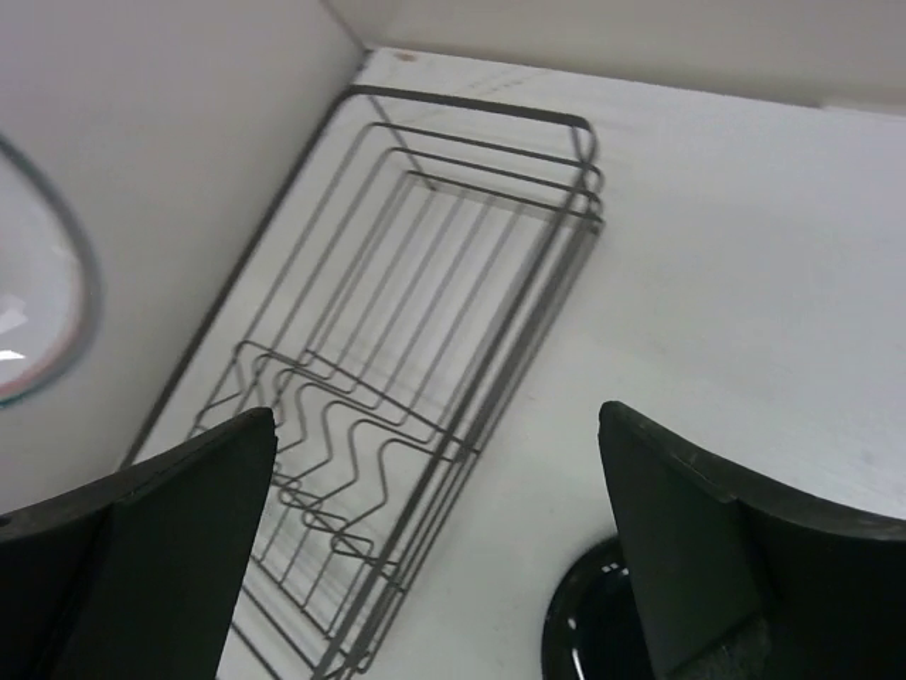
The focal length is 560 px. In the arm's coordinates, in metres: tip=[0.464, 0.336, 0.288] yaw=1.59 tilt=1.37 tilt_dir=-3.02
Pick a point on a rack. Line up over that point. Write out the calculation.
Rack: pixel (450, 223)
Spot straight below the gripper: (633, 535)
Gap right in the picture ≈ -0.116 m
Gap up in the picture ≈ 0.274 m
Picture right, in the arm's axes = (cos(yaw), sin(yaw)) = (cos(1.59), sin(1.59)) = (-0.019, 1.000)
Picture up, in the arm's axes = (-sin(yaw), cos(yaw)) = (-1.000, -0.019)
Move = gap right * picture right + gap up * picture up = -0.116 * (-0.019, 1.000) + 0.274 * (-1.000, -0.019) = (-0.272, -0.121) m
Goal = tip + move = (0.464, 0.336) + (-0.272, -0.121) = (0.192, 0.215) m
Length of the move = sqrt((-0.272)^2 + (-0.121)^2) = 0.298 m
Lined up before the move (within 0.02 m)? 0.298 >= 0.02, so no
